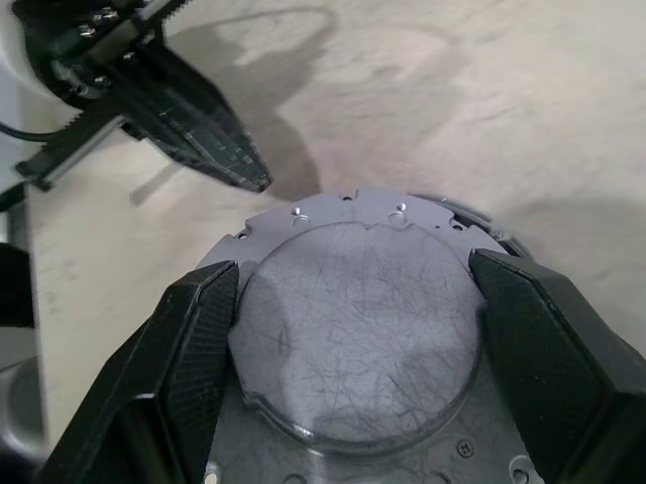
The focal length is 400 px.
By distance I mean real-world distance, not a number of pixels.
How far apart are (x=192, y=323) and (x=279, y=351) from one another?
2.3 cm

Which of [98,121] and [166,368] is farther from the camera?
[98,121]

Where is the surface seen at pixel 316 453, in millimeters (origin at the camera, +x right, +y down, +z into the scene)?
(0, 41, 76)

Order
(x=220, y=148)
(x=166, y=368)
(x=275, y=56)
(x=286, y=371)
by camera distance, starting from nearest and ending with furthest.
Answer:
(x=166, y=368), (x=286, y=371), (x=220, y=148), (x=275, y=56)

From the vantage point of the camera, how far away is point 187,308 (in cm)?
7.3

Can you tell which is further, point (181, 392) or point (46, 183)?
point (46, 183)

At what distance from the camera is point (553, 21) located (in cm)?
19.9

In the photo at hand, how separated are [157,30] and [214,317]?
0.131 meters

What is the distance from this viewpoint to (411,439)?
0.075 m

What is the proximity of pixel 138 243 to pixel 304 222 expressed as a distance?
11.9cm

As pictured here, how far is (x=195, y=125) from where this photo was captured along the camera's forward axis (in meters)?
0.136

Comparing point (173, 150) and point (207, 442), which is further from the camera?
point (173, 150)

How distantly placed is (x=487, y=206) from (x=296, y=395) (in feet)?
0.367

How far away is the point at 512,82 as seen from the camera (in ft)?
0.605

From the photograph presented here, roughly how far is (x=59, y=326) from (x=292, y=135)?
145mm

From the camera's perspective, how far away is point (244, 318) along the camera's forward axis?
9.1 cm

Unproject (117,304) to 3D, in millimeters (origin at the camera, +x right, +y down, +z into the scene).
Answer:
(-91, 28, 180)

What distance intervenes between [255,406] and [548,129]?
16.0cm

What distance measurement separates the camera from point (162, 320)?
0.071 metres

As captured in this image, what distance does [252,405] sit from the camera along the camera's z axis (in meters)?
0.080

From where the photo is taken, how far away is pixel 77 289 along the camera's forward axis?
0.192 meters

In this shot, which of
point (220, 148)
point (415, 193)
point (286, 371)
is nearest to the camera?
point (286, 371)

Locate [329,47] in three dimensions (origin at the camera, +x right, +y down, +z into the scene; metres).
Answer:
(0.007, -0.117, 0.239)
